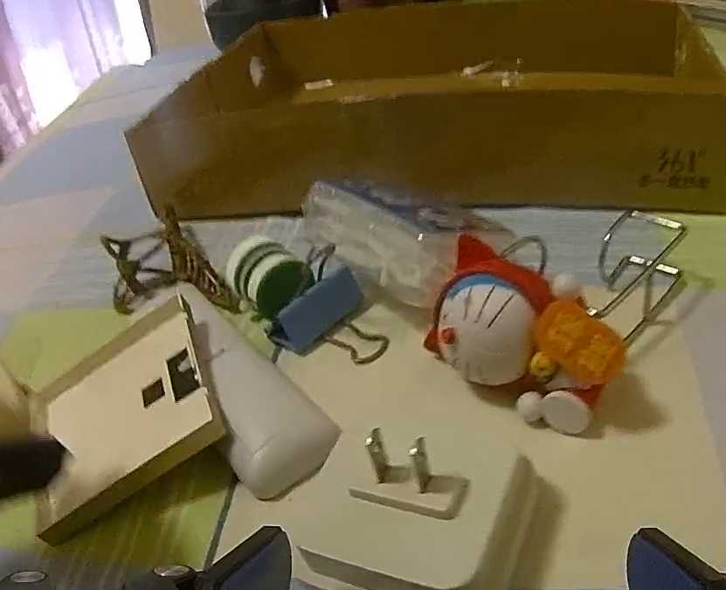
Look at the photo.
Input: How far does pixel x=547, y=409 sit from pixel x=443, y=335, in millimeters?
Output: 44 mm
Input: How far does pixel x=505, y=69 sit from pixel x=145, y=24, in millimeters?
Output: 1219 mm
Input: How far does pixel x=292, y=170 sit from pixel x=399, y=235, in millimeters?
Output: 117 mm
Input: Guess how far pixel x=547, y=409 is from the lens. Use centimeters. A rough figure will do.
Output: 21 cm
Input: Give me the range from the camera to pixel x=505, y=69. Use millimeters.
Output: 493 mm
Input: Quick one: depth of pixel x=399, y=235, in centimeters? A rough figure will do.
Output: 26 cm
